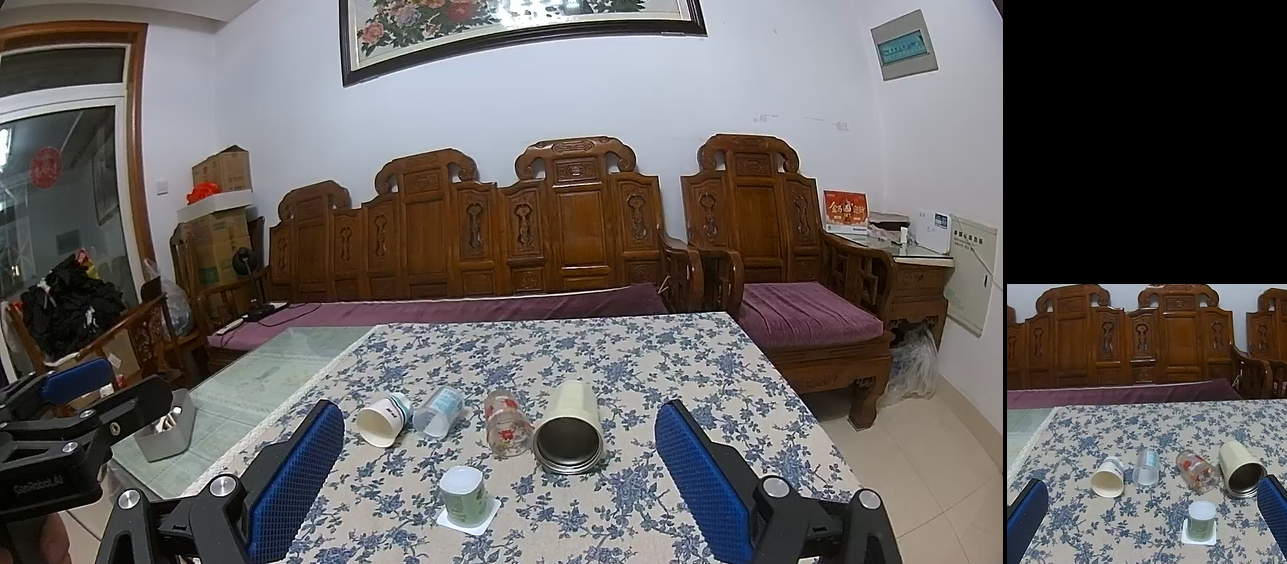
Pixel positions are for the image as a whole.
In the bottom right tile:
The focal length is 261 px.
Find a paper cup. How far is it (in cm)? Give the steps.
Pixel: (1108, 477)
Endpoints: (1097, 469), (1124, 488)
Apparent size = sqrt((1124 - 1097)**2 + (488 - 469)**2) = 33 px
True size ~ 7.0 cm
Depth = focal length * true size / apparent size = 261 * 7.0 / 33 = 55.4 cm
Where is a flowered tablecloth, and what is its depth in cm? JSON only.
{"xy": [1154, 563], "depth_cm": 37.7}
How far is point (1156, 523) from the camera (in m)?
0.465
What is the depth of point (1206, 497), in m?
0.531
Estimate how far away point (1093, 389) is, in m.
1.586
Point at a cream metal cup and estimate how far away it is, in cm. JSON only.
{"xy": [1240, 468], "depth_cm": 53.1}
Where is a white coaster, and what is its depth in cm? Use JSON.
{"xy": [1200, 543], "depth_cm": 41.4}
